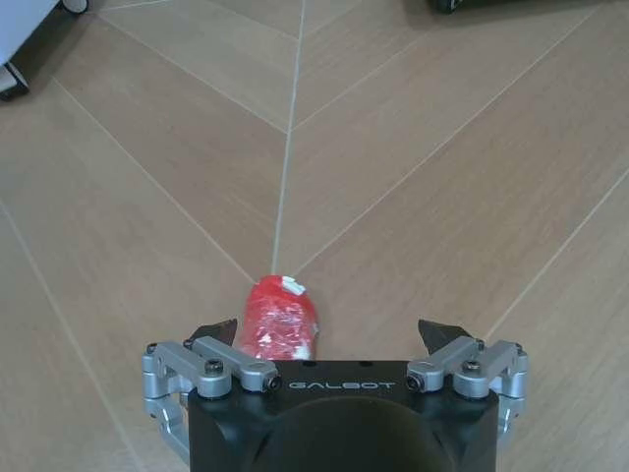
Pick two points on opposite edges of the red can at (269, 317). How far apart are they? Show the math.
Real size ≈ 5.2 cm
Endpoints: (244, 314), (317, 323)
Size in pixels = √((317 - 244)² + (323 - 314)²) = 74 px
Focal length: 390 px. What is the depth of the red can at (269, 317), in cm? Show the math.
Depth = focal length × real size / size in pixels = 390 × 5.2 / 74 = 27.4 cm
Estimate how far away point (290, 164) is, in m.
0.40
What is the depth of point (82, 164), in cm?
45.3
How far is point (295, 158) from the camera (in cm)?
40.3
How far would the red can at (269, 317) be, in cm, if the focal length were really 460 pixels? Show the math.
Depth = focal length × real size / size in pixels = 460 × 5.2 / 74 = 32.3 cm
